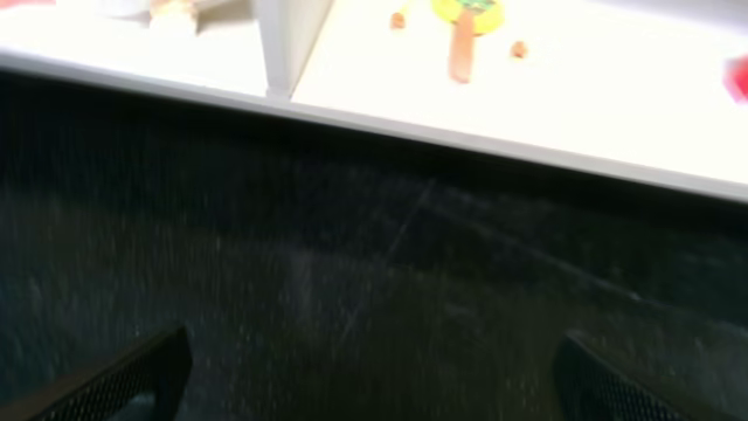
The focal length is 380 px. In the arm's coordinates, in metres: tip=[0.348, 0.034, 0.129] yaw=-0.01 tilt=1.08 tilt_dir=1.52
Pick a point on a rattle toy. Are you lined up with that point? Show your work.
Rattle toy: at (464, 23)
Where the gripper would land, going straight down: (354, 398)
Error right in the image ≈ 0.052 m
Error up in the image ≈ 0.191 m
Image right, in the arm's axes = (cos(yaw), sin(yaw)) = (cos(-0.01), sin(-0.01)) = (1.000, -0.010)
Image up, in the arm's axes = (-sin(yaw), cos(yaw)) = (0.010, 1.000)
Move = error right × image right + error up × image up = 0.052 × (1.000, -0.010) + 0.191 × (0.010, 1.000) = (0.054, 0.190) m
Goal = tip + move = (0.348, 0.034) + (0.054, 0.190) = (0.402, 0.224) m
Length of the move = √(0.054² + 0.190²) = 0.198 m
Lined up (within 0.02 m)? 0.198 ≥ 0.02, so no
